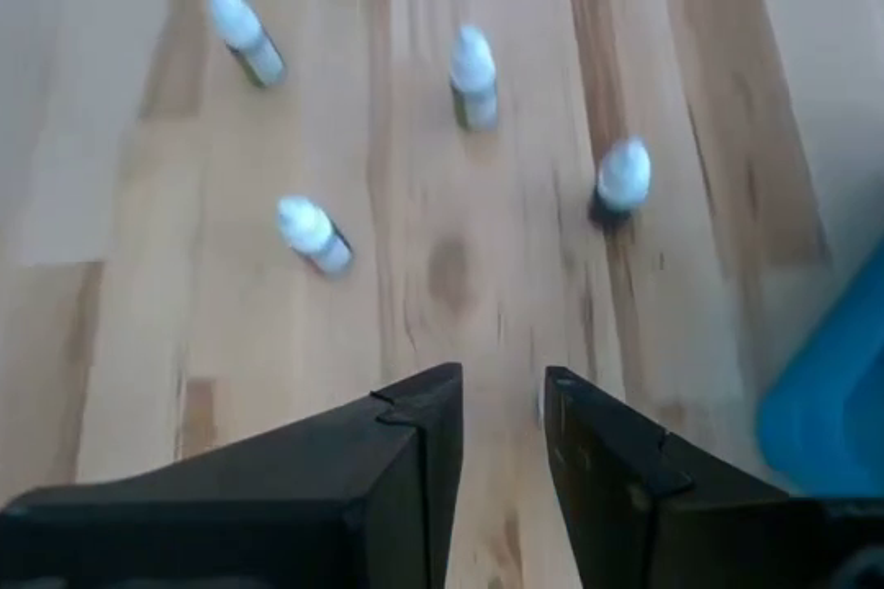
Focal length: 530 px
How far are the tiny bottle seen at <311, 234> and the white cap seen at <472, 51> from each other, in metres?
The straight-line distance between the tiny bottle seen at <311, 234> and the white cap seen at <472, 51> is 0.092 metres.
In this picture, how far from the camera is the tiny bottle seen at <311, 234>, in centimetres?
The depth of the tiny bottle seen at <311, 234> is 19.3 centimetres.
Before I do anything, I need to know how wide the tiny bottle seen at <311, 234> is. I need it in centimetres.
The physical width of the tiny bottle seen at <311, 234> comes out to 1.7 centimetres.
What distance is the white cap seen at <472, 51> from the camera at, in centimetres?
The camera sees the white cap seen at <472, 51> at a depth of 20.0 centimetres.
